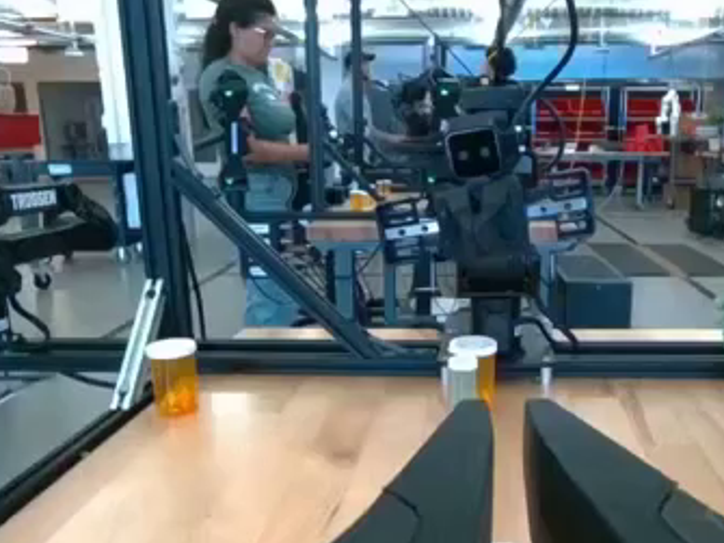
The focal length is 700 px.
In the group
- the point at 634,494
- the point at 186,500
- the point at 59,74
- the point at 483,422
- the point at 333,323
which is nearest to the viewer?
the point at 634,494

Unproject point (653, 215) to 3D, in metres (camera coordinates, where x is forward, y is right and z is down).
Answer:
(5.147, 2.231, -0.434)

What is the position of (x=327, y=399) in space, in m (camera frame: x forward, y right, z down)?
(0.708, -0.033, 0.129)

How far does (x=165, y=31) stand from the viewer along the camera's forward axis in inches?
31.23

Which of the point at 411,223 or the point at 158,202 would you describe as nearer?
the point at 411,223

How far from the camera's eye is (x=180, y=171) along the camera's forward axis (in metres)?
0.792

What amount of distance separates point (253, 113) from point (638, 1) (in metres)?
3.685

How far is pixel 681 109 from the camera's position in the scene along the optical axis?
16.305ft

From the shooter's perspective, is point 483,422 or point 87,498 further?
point 87,498

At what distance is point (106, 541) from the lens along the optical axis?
47.2cm

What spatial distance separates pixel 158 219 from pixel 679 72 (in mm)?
5076

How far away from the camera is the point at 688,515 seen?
0.204 ft

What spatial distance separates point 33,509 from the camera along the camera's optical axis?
52.1 cm

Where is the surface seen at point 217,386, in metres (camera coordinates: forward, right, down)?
(0.760, -0.150, 0.122)

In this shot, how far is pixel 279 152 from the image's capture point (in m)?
2.238

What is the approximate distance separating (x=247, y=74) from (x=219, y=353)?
1.618 m

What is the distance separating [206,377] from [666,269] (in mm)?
4142

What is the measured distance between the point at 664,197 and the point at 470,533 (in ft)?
18.394

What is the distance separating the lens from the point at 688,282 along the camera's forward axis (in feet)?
13.528

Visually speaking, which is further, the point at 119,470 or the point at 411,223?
the point at 411,223

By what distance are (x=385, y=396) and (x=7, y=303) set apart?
46.0cm

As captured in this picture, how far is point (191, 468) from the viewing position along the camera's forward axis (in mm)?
571

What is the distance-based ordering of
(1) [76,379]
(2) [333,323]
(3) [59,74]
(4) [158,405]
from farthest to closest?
(3) [59,74], (1) [76,379], (2) [333,323], (4) [158,405]
